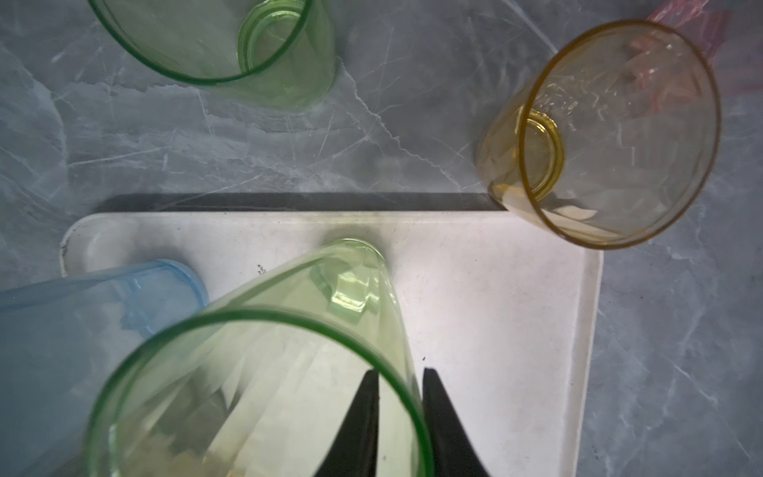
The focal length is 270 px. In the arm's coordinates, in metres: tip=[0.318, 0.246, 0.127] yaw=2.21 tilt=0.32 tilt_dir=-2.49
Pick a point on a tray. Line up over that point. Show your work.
Tray: at (495, 309)
Where the gripper would land: (395, 278)
Error right in the picture ≈ 0.077 m
Error up in the picture ≈ -0.025 m
Picture right, in the arm's axes = (cos(yaw), sin(yaw)) = (cos(2.21), sin(2.21)) = (-0.597, 0.803)
Picture up, in the arm's axes = (-sin(yaw), cos(yaw)) = (-0.803, -0.597)
Move = error right · picture right + error up · picture up = 0.077 · (-0.597, 0.803) + (-0.025) · (-0.803, -0.597) = (-0.026, 0.077) m
New position = tip + move = (0.318, 0.246) + (-0.026, 0.077) = (0.292, 0.323) m
Length of the move = √((-0.026)² + 0.077²) = 0.081 m
Already lined up (within 0.02 m)? 0.081 ≥ 0.02, so no
